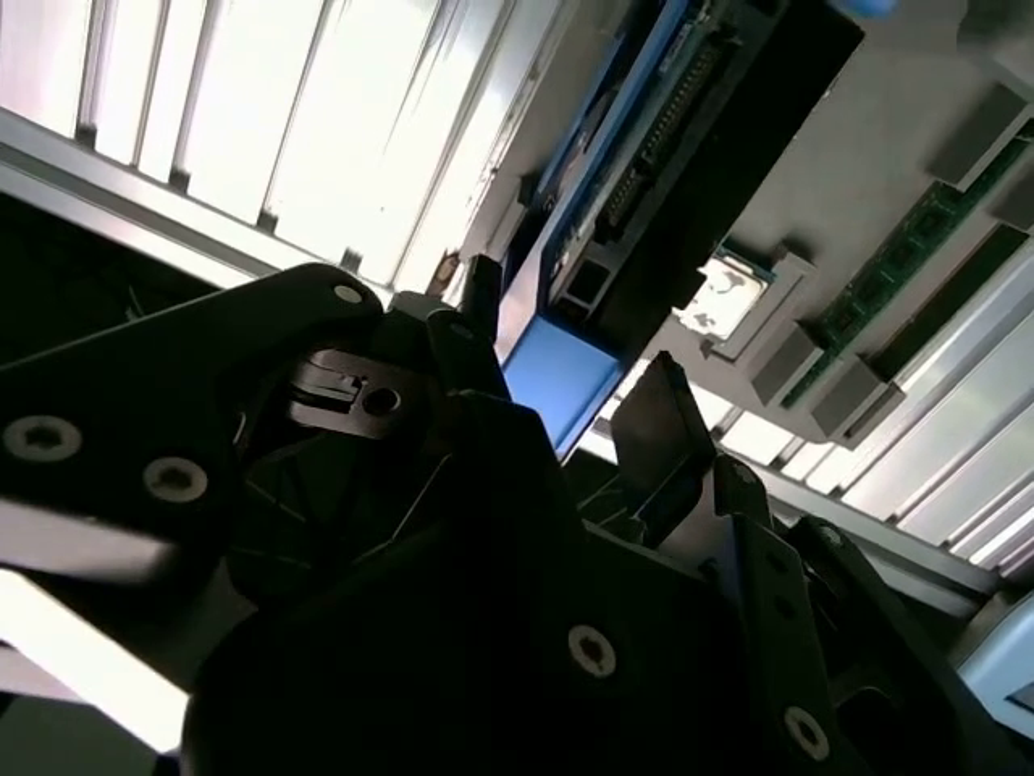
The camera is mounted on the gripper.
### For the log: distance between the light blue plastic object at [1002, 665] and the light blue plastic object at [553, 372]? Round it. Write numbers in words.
thirty-nine centimetres

